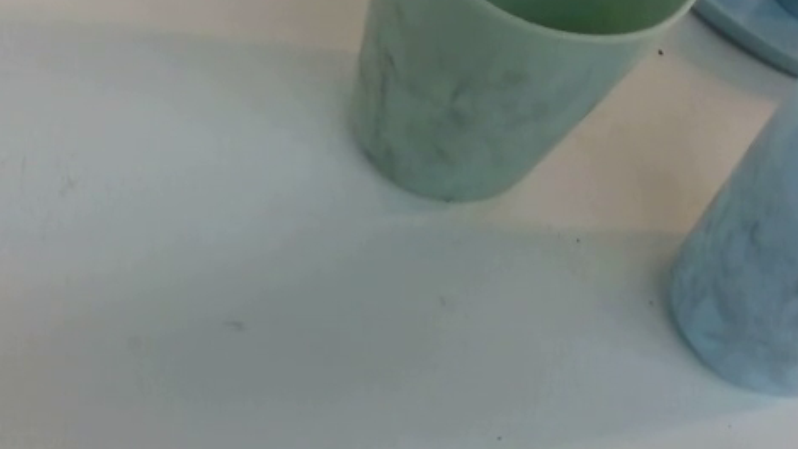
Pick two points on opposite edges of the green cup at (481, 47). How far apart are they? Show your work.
Physical span ≈ 7.7 cm
Edges: (361, 47), (649, 47)
Apparent span = 649 - 361 = 288 px
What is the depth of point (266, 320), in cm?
28.6
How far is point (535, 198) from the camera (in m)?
0.323
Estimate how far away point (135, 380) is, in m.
0.270
